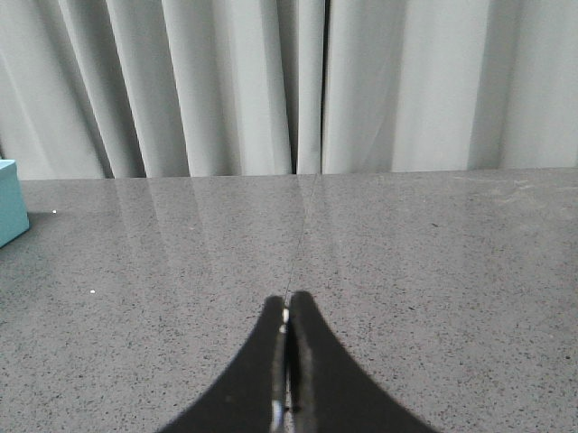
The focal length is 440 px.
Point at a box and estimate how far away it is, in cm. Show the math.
Location: (14, 223)
Endpoints: (14, 161), (14, 237)
Apparent span = 237 - 161 = 76 px
Real span ~ 10.5 cm
Distance from the camera = focal length * real span / apparent span = 440 * 10.5 / 76 = 60.8 cm
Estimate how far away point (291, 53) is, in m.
0.702
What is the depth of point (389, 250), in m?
0.516
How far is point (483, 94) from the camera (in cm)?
66.9
